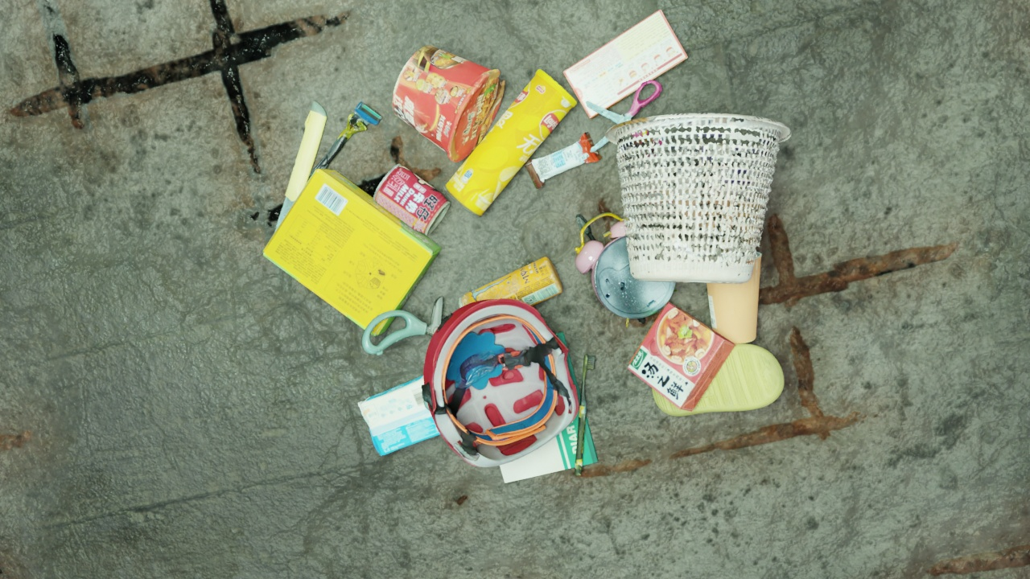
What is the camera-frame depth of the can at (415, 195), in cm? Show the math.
Edges: (382, 178), (440, 220)
Real size parallel to the image plane ≈ 10.4 cm
Size in the image = √((440 - 382)² + (220 - 178)²) = 72 px
Focal length ≈ 740 px
Depth = focal length · real size / size in the image = 740 · 10.4 / 72 = 106.9 cm
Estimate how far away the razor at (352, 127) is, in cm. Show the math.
Edges: (313, 168), (373, 109)
Real size parallel to the image plane ≈ 12.4 cm
Size in the image = √((373 - 313)² + (168 - 109)²) = 84 px
Depth = focal length · real size / size in the image = 740 · 12.4 / 84 = 109.2 cm
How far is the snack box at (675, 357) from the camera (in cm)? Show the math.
Edges: (700, 321), (655, 391)
Real size parallel to the image plane ≈ 11.6 cm
Size in the image = √((700 - 655)² + (391 - 321)²) = 83 px
Depth = focal length · real size / size in the image = 740 · 11.6 / 83 = 103.4 cm
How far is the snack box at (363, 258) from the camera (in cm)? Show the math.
Edges: (291, 208), (409, 293)
Real size parallel to the image plane ≈ 21.5 cm
Size in the image = √((409 - 291)² + (293 - 208)²) = 145 px
Depth = focal length · real size / size in the image = 740 · 21.5 / 145 = 109.7 cm
